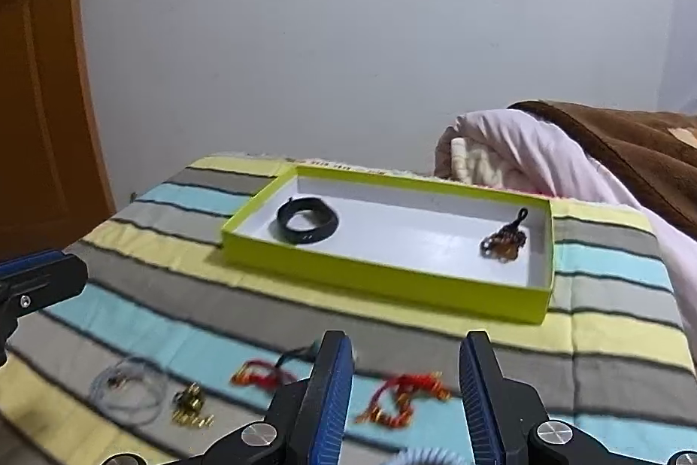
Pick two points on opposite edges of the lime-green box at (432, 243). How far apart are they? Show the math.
True span ≈ 29.6 cm
Opposite edges: (236, 212), (552, 262)
Span in pixels = √((552 − 236)² + (262 − 212)²) = 320 px
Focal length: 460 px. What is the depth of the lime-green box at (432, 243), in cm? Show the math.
Depth = focal length × true span ÷ span in pixels = 460 × 29.6 ÷ 320 = 42.5 cm
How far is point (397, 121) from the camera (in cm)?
146.9
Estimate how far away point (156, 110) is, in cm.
124.6
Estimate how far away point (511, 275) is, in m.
0.389
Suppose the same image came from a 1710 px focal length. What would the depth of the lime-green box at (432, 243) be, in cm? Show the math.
Depth = focal length × true span ÷ span in pixels = 1710 × 29.6 ÷ 320 = 158.2 cm
